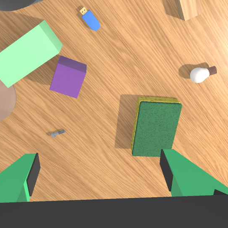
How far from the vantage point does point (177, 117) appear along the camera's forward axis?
1.240 ft

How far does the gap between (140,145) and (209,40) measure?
18.3 cm

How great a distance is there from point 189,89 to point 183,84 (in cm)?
1.3

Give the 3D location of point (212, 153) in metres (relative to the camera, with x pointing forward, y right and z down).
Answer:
(0.447, 0.175, 0.069)

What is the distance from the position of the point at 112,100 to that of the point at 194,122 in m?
0.142

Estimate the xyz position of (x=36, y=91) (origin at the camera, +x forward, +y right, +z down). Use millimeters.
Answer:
(367, -116, -33)

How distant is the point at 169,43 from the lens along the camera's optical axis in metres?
0.350

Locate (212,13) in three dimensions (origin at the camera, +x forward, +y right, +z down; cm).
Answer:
(33.6, 13.1, -13.4)

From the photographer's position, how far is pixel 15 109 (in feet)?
1.238

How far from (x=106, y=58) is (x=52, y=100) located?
0.341 ft

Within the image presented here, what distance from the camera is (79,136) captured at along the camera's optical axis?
1.343 feet

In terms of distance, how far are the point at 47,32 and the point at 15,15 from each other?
56 mm

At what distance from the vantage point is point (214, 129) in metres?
0.424

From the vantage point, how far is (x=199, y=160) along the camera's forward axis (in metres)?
0.453

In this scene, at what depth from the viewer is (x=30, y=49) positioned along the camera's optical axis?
0.973 feet

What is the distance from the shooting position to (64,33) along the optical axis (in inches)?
13.05

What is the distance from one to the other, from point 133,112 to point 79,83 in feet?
0.366

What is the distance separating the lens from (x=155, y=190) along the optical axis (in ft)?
1.572
